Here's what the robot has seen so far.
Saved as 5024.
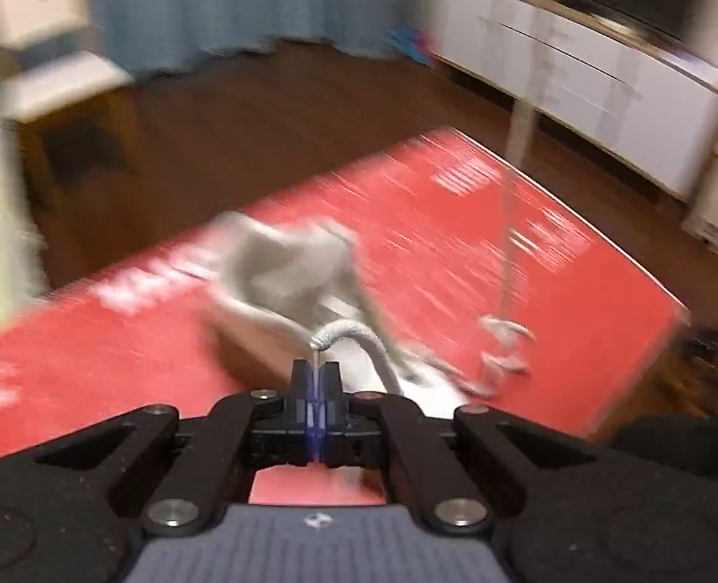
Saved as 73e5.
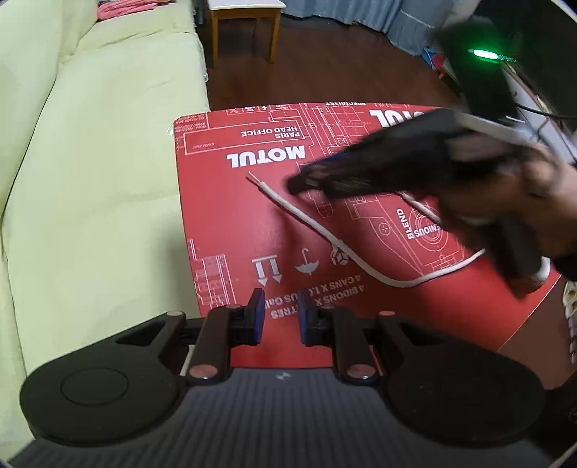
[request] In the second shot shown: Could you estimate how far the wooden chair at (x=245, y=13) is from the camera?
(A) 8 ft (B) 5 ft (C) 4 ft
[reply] (C) 4 ft
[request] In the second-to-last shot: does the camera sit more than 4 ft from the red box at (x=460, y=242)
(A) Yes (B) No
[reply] (B) No
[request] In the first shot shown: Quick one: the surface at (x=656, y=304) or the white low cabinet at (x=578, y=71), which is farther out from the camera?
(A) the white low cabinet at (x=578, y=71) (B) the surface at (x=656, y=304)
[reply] (A) the white low cabinet at (x=578, y=71)
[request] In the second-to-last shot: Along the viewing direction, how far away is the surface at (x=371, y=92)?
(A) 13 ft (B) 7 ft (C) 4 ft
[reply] (B) 7 ft
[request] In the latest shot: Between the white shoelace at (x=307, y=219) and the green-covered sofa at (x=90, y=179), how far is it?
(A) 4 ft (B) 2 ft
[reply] (B) 2 ft
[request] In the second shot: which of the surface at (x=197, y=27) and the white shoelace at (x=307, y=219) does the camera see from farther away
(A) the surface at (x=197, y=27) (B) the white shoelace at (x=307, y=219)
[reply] (A) the surface at (x=197, y=27)
